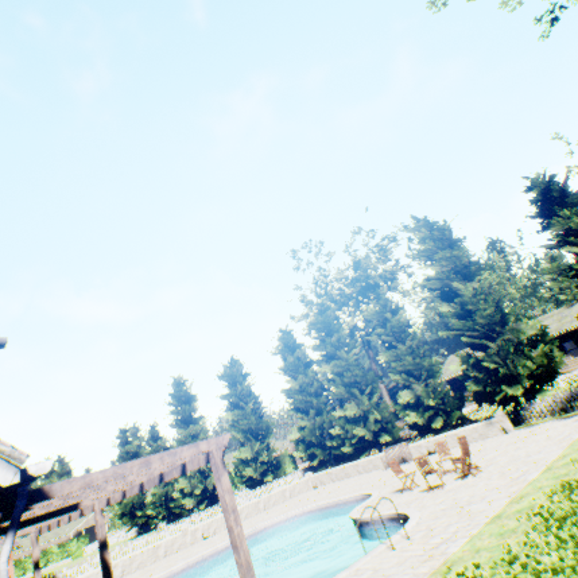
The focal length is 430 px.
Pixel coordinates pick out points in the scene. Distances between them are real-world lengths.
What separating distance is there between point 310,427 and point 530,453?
20854 mm

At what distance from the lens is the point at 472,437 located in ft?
86.7

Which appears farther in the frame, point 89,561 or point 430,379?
point 430,379

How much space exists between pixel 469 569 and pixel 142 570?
65.8 feet

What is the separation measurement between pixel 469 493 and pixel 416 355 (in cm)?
1749

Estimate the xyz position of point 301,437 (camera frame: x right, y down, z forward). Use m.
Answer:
(0.63, 11.57, 36.91)

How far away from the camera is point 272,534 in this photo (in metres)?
24.1

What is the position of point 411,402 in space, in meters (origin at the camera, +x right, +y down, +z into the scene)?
(7.96, 7.33, 31.65)

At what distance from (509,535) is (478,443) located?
1638 centimetres

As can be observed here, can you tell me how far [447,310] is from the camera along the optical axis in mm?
30452

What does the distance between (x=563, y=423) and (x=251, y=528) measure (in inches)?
606

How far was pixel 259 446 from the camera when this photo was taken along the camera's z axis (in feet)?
131

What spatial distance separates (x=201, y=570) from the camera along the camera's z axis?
20.9 metres

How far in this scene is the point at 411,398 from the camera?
31612mm

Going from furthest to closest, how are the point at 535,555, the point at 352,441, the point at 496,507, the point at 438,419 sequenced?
the point at 352,441, the point at 438,419, the point at 496,507, the point at 535,555

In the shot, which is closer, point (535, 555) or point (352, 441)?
point (535, 555)

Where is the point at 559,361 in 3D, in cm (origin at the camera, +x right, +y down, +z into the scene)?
(1535, 389, 2783)

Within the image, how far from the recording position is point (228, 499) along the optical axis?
6.83 m

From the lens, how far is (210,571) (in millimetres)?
21206

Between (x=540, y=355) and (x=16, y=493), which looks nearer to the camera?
(x=16, y=493)

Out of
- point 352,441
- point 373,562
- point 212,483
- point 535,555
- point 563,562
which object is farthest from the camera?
point 212,483

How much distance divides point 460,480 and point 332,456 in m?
19.4

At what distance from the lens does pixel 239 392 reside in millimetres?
40856
